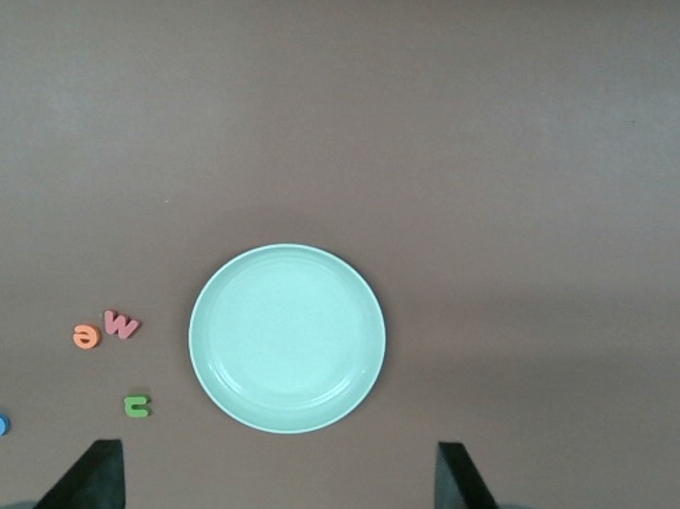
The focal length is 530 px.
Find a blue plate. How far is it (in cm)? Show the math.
Location: (287, 334)
Edge pixels: (189, 339), (384, 339)
Size in the image = 384 - 189 = 195 px
Physical size ~ 19.9 cm
Distance = focal length * physical size / size in the image = 530 * 19.9 / 195 = 54.1 cm
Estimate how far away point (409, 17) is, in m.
0.521
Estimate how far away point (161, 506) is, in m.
0.594
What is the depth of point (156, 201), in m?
0.546
